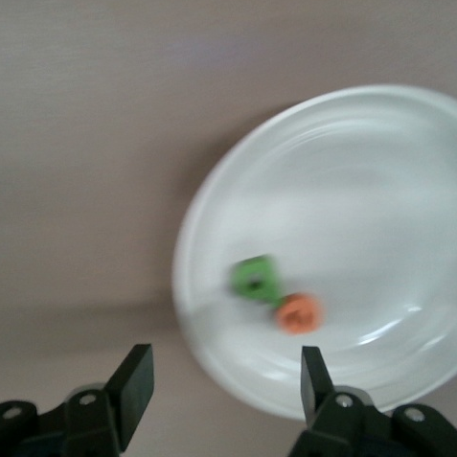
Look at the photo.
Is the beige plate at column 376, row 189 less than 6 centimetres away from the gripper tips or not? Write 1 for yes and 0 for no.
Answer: 0
